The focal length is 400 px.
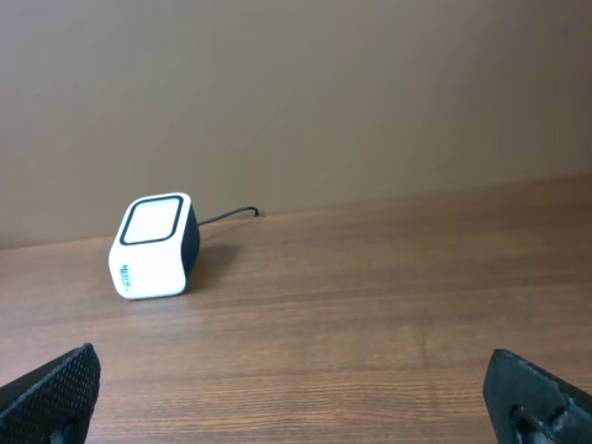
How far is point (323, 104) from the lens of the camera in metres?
0.566

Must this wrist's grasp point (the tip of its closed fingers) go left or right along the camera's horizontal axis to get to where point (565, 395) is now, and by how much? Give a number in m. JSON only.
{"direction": "right", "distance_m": 0.048}

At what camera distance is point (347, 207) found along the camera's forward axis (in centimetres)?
61.6

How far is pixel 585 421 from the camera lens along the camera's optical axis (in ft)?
0.210

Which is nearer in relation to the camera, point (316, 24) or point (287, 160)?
point (316, 24)

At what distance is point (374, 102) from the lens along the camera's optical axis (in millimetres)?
562

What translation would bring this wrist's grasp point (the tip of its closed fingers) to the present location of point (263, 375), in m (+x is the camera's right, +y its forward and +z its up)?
(-0.027, 0.245, -0.096)

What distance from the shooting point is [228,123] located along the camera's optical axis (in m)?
0.585

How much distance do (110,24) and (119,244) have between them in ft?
0.995

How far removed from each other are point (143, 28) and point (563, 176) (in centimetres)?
63.6

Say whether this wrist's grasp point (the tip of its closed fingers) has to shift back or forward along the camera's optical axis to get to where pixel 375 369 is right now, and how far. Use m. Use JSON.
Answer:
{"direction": "forward", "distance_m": 0.232}

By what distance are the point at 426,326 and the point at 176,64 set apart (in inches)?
18.21

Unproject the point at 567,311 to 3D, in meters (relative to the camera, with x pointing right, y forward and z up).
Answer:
(0.239, 0.352, -0.079)

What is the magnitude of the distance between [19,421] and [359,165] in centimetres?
56.7

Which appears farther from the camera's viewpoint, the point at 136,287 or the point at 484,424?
the point at 136,287

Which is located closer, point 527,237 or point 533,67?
point 527,237

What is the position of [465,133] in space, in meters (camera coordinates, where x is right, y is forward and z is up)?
(0.244, 0.575, 0.127)

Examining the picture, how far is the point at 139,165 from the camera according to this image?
2.038ft

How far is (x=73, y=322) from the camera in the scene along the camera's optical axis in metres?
0.457

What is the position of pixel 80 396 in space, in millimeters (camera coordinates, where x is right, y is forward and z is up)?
(-47, 86, -38)

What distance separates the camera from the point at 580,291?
37.0cm

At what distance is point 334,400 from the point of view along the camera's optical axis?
0.307 m

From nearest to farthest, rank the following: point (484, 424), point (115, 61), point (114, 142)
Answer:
point (484, 424)
point (115, 61)
point (114, 142)

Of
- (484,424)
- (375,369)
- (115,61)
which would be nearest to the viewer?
(484,424)

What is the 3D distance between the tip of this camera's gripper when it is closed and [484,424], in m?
0.240

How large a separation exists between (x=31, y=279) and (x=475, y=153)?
0.672 metres

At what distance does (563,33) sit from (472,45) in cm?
11.2
